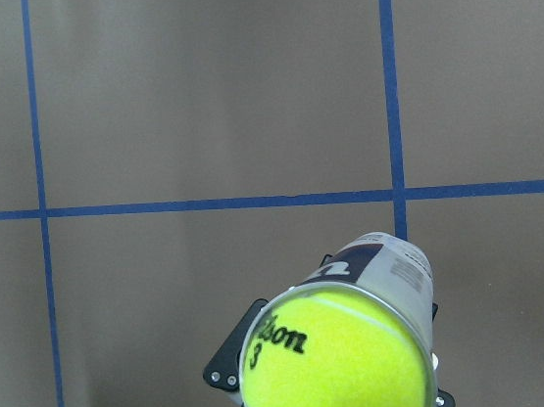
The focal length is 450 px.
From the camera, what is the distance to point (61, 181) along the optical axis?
516 millimetres

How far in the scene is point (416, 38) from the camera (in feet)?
1.23

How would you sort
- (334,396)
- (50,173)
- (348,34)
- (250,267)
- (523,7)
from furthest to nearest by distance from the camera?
(50,173)
(250,267)
(348,34)
(523,7)
(334,396)

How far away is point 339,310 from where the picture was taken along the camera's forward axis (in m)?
0.14

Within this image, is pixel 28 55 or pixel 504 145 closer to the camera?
pixel 504 145

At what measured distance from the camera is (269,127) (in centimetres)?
42.5

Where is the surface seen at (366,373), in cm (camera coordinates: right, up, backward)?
(2.7, -4.9, -12.9)

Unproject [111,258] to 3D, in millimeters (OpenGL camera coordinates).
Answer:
(-177, -61, -497)

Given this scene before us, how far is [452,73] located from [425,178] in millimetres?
87

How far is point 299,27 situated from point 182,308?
29.8 centimetres

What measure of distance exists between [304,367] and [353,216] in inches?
10.96

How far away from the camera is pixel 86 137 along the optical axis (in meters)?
0.50

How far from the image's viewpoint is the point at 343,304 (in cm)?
14.0

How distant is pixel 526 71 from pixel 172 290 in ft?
1.24

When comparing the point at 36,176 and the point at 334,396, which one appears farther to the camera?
the point at 36,176

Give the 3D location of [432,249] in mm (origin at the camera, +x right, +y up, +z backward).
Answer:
(135, -39, -379)

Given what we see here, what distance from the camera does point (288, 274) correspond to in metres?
0.42

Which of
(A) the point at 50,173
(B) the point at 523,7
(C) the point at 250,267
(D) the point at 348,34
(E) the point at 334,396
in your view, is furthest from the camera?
(A) the point at 50,173

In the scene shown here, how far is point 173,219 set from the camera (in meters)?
0.47

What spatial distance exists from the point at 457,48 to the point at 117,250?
15.20 inches

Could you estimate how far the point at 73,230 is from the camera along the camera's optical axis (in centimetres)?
51.4

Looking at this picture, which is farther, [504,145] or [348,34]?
[348,34]

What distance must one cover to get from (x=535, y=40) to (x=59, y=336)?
56.3cm
